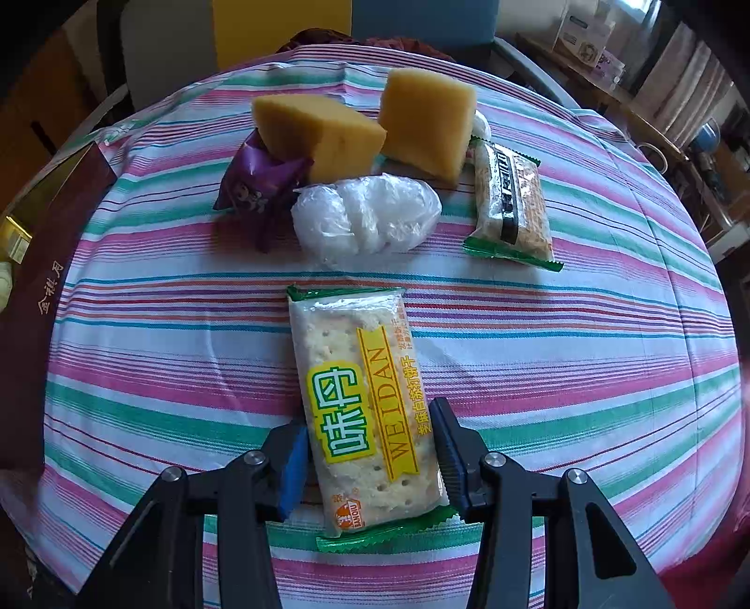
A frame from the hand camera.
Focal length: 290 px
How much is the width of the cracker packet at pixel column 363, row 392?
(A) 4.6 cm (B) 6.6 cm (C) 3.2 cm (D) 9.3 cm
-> A
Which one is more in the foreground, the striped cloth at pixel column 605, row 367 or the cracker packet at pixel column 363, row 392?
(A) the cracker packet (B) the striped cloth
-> A
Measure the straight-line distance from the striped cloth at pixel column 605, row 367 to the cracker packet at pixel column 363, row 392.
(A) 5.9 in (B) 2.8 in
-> A
